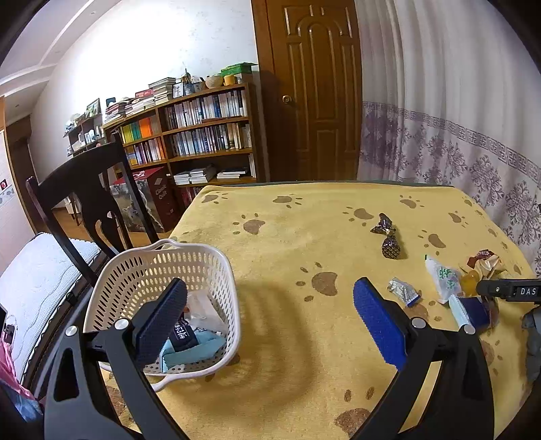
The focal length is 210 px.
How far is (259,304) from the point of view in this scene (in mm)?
249

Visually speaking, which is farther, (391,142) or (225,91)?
(225,91)

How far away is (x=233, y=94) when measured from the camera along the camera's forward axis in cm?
133.5

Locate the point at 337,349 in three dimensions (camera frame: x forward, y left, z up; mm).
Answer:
(190, -77, -141)

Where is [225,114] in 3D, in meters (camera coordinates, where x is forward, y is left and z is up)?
(1.429, 0.331, 0.826)

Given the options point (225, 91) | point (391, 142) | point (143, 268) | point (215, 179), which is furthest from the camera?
point (215, 179)

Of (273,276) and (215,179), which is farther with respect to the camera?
(215,179)

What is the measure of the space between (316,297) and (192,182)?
5.566 ft

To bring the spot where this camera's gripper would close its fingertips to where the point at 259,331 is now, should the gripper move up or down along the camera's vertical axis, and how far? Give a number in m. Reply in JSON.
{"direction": "down", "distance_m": 0.092}

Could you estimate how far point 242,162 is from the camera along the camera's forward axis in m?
1.717

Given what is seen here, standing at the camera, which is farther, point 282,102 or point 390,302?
point 282,102

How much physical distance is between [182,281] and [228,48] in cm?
186.6

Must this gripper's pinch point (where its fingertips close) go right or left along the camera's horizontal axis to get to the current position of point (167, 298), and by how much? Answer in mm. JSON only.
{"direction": "left", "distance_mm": 48}

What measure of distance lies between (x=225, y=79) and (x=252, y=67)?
0.933 feet

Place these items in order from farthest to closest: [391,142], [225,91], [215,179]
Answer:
[215,179], [225,91], [391,142]

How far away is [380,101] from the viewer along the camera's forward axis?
1.032 meters

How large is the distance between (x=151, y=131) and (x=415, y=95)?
2.030 meters

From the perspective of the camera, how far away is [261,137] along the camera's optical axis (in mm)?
1633

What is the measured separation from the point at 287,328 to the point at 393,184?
478mm

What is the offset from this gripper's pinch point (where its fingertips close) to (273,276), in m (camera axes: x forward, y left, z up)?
(0.155, -0.007, -0.042)

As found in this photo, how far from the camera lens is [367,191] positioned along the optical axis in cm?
47.0

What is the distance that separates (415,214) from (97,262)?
1440mm

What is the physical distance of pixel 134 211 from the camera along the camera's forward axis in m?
1.606

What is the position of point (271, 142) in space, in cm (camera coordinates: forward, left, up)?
(167.8, -1.9, 67.2)

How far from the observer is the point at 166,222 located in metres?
1.712

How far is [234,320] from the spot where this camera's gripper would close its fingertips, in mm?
68

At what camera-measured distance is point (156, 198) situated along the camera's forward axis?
1.570 metres
